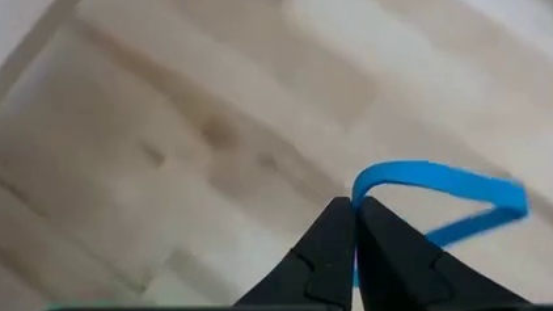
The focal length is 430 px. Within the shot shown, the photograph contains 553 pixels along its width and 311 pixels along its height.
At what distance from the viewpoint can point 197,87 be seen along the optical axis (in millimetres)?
318

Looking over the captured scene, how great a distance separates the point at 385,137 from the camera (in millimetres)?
294

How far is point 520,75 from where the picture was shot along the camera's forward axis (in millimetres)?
285

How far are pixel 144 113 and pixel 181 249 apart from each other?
0.334 ft

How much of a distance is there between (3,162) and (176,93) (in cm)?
13.8

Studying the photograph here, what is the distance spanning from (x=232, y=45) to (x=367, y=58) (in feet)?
0.32

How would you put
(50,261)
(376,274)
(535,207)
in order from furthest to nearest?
(50,261) > (535,207) > (376,274)

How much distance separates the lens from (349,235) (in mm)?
81

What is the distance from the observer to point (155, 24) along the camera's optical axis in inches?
12.88

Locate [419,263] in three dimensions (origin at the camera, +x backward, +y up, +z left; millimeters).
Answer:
(-69, -18, -24)

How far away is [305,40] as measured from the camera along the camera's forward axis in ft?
1.01

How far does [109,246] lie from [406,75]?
0.801 feet

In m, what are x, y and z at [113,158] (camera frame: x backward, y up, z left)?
(-0.322, -0.002, 0.117)

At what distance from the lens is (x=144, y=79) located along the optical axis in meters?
0.32

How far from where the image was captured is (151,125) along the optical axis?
12.61 inches

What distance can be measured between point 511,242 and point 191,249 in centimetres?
22.2

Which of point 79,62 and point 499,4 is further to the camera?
point 79,62

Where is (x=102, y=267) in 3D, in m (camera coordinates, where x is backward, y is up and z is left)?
(-0.317, -0.079, 0.122)

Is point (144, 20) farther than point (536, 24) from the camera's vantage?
Yes

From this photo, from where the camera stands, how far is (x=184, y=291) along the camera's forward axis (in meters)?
0.31

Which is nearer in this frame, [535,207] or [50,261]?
[535,207]

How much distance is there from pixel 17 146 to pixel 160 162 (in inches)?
4.31

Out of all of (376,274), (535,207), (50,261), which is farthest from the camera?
(50,261)
